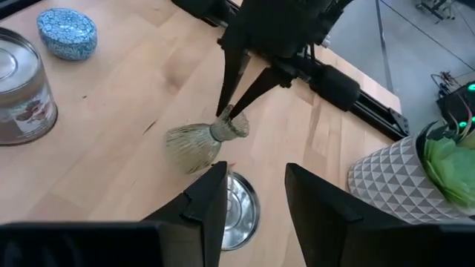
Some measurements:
Prompt: In the wrist image, what vertical offset does the shiny metal tin near 243,215 have from the end effector's pointing axis (cm)?
Response: 9.4cm down relative to the gripper axis.

Prompt: Left or right of the gripper: the can near 28,110?
Response: Left, I think.

Prompt: Quick check: fingertips to the shiny metal tin near 243,215, along the approach axis, how far (cm)?
Response: The shiny metal tin near 243,215 is 8.6cm ahead.

Prompt: Left/right offset of the shiny metal tin near 243,215 with respect to the end effector (cm)?
Response: It's 0.4cm left.

Prompt: How far should the end effector advance along its axis to be level with the can near 28,110 (cm)?
Response: 11.6cm forward.

